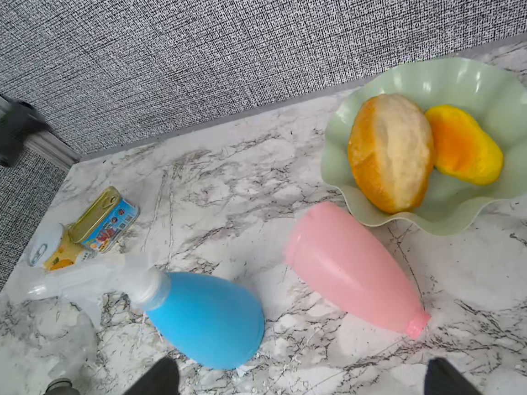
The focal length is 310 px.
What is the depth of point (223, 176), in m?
0.526
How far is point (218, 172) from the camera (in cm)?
53.9
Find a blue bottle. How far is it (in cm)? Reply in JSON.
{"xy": [207, 317], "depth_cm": 28.7}
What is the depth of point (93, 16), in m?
0.497
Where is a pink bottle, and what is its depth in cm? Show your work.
Location: (340, 260)
Edge pixels: (298, 222), (421, 331)
Apparent span = √((421 − 298)² + (331 − 222)²) = 164 px
True span ≈ 14.4 cm
Distance from the camera = focal length × true span ÷ apparent span = 310 × 14.4 ÷ 164 = 27.2 cm
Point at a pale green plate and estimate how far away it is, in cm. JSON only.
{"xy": [466, 83], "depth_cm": 36.1}
